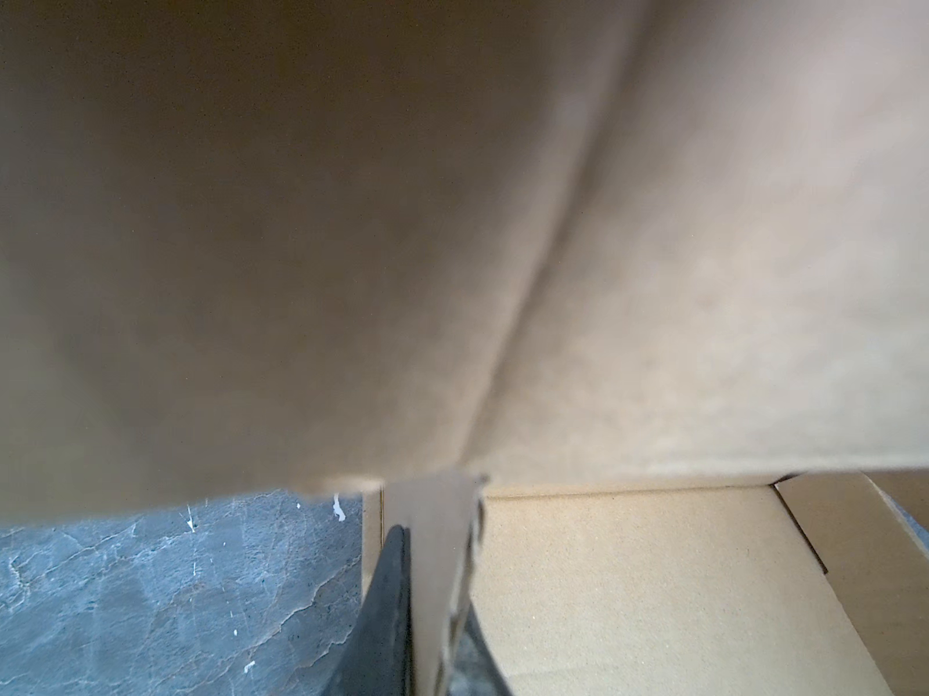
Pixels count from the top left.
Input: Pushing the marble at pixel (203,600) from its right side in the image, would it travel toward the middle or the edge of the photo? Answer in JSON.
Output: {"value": "the edge"}
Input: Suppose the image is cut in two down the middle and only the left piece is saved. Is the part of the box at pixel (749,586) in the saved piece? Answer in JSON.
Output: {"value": "no"}
